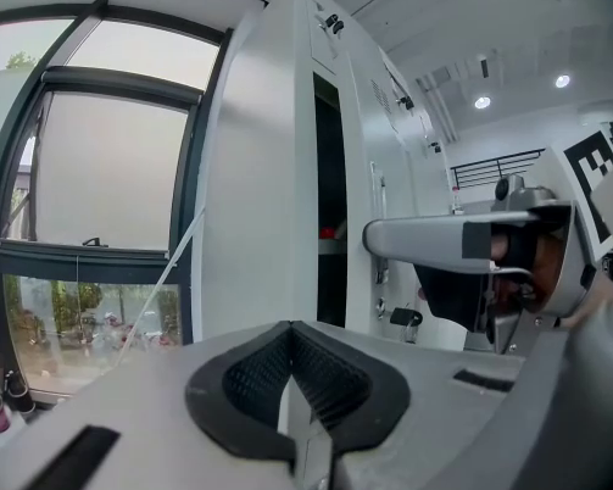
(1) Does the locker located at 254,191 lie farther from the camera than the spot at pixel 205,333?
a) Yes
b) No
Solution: b
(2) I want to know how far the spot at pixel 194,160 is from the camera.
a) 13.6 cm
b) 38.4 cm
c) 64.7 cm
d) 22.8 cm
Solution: c
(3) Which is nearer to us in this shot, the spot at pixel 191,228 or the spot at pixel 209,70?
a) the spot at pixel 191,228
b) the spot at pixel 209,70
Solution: a
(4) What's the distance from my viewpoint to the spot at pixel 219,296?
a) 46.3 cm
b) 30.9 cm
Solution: b
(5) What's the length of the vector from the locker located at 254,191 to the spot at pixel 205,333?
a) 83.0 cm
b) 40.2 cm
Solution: b
